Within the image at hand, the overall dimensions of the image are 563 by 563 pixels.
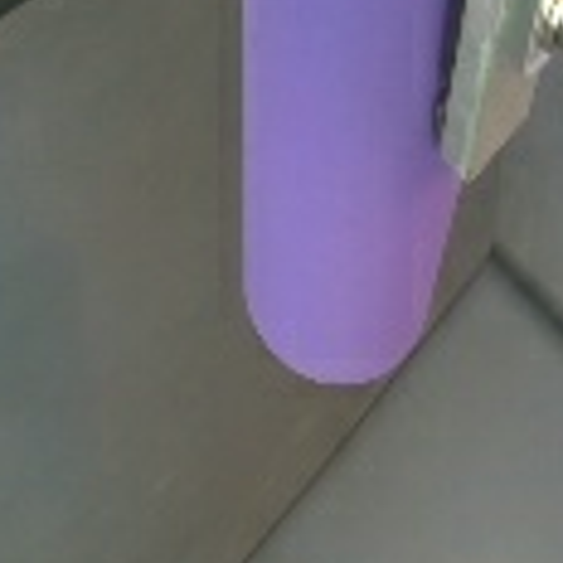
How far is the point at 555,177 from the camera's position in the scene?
0.411 m

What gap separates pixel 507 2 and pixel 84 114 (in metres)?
0.229

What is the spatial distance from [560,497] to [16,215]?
0.903 ft

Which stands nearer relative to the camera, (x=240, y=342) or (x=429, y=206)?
(x=429, y=206)

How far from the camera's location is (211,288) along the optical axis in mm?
340

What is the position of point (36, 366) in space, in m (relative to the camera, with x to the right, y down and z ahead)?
(-0.095, 0.024, 0.305)

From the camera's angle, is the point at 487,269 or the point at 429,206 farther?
the point at 487,269

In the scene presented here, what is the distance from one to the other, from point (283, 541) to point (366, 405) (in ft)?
0.213

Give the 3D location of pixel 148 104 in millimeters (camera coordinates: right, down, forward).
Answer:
(-55, -56, 317)

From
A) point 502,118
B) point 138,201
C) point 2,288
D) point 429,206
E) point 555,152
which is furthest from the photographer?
point 555,152

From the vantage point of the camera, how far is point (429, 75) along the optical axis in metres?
0.126

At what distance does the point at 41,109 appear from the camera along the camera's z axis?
0.295 m

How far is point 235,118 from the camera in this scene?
0.338m

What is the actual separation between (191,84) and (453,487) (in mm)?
197

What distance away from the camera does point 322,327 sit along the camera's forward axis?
0.173 m

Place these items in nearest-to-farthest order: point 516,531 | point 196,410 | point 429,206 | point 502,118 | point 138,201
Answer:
point 502,118 < point 429,206 < point 138,201 < point 196,410 < point 516,531

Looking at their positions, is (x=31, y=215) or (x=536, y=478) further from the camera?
(x=536, y=478)

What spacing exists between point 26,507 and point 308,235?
199 mm

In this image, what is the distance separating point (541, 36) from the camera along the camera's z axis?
4.49 inches

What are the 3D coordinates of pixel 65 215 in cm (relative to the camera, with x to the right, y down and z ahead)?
(-8.5, -2.0, 30.4)

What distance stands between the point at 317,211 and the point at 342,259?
0.012 meters

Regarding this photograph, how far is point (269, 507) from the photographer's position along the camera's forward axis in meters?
0.367

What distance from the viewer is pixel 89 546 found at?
12.72 inches
